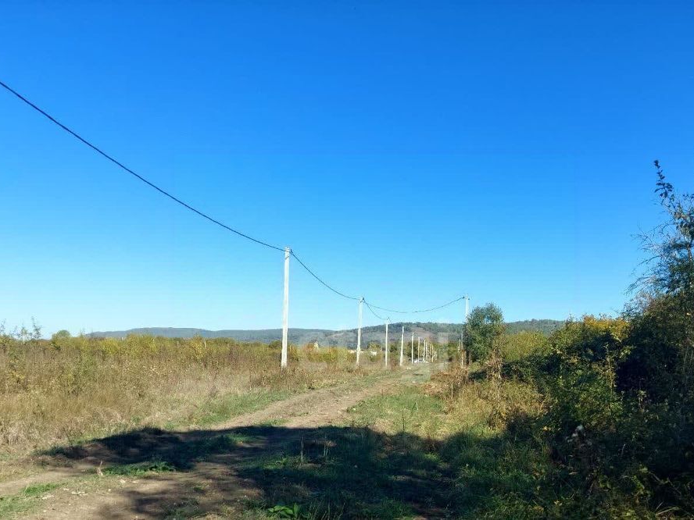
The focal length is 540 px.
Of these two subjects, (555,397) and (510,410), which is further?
(510,410)

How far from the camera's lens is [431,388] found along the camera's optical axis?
22484 millimetres

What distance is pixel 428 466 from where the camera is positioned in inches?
372

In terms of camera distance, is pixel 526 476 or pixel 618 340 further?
pixel 618 340

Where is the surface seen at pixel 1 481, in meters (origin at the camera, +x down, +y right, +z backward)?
(3.21, -4.98, -8.05)

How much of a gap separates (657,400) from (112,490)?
7.69 m

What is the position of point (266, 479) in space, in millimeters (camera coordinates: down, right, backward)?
(3055, -1108, -7551)

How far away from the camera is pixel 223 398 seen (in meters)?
18.6

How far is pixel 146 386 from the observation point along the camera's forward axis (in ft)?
56.8

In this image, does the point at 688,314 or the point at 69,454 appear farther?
the point at 69,454

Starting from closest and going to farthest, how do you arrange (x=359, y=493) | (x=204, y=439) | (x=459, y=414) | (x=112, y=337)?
(x=359, y=493), (x=204, y=439), (x=459, y=414), (x=112, y=337)

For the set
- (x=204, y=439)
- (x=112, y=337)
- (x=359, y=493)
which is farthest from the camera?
(x=112, y=337)

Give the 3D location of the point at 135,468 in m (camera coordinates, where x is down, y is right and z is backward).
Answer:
(3.17, -3.19, -8.31)

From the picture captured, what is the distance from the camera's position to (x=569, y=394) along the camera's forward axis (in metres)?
7.53

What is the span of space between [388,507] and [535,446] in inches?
159

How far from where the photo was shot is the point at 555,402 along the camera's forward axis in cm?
811

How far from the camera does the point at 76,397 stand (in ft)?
44.8

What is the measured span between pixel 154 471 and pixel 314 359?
1356 inches

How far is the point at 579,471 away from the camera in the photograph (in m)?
6.36

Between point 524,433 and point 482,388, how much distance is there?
6382mm

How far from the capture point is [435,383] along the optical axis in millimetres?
24445

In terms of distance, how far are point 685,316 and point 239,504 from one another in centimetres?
649

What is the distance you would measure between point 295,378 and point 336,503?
19.8 metres
